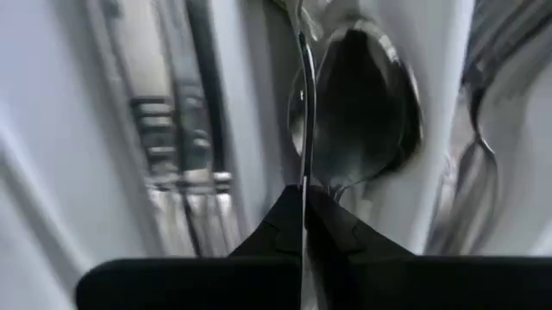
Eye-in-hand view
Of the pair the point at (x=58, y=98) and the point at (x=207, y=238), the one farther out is the point at (x=207, y=238).
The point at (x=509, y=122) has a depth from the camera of 0.102m.
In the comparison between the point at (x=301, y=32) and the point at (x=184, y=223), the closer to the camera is the point at (x=301, y=32).
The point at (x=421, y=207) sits 0.099m from the camera.
